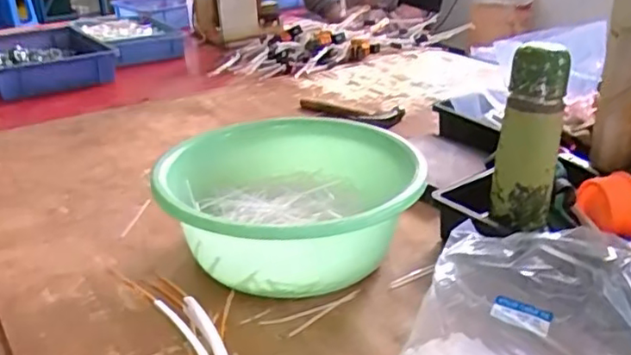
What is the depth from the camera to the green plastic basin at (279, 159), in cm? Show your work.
Edge pixels: (150, 185), (427, 185)
True size parallel to the image plane ≈ 33.6 cm
Size in the image = 427 - 150 = 277 px
Focal length ≈ 640 px
Depth = focal length × true size / size in the image = 640 × 33.6 / 277 = 77.6 cm
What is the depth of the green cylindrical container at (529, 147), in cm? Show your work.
Edge pixels: (541, 41), (515, 231)
True size parallel to the image plane ≈ 21.7 cm
Size in the image = √((541 - 515)² + (231 - 41)²) = 192 px
Depth = focal length × true size / size in the image = 640 × 21.7 / 192 = 72.3 cm
